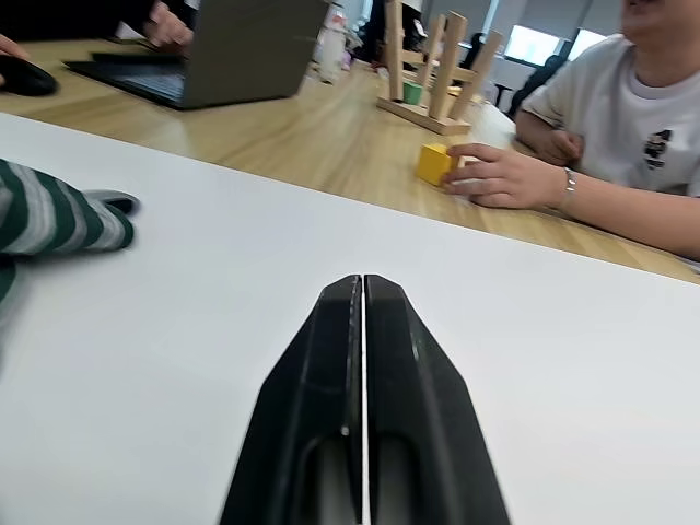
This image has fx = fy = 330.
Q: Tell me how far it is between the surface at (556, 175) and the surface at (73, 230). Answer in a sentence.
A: I get 50.6 centimeters.
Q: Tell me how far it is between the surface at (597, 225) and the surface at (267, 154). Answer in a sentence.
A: I get 44.7 centimeters.
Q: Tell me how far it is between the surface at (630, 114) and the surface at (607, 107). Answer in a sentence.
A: I get 5.1 centimeters.
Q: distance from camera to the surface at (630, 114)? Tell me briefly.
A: Approximately 58.7 centimeters.
